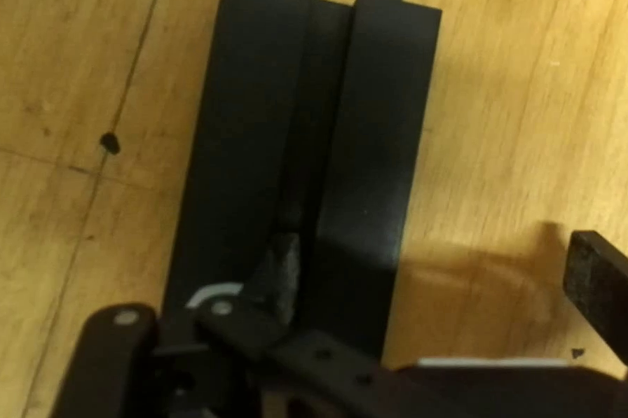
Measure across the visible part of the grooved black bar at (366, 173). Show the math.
True size ~ 2.6 cm
Edge pixels: (327, 166), (411, 181)
Size in pixels = sqrt((411 - 327)**2 + (181 - 166)**2) = 85 px
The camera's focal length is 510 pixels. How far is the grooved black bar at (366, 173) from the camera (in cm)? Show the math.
Depth = focal length * true size / size in pixels = 510 * 2.6 / 85 = 15.6 cm
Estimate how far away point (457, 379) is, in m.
0.092
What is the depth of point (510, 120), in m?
0.169
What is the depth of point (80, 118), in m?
0.152
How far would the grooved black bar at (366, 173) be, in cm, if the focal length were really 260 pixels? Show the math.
Depth = focal length * true size / size in pixels = 260 * 2.6 / 85 = 8.0 cm
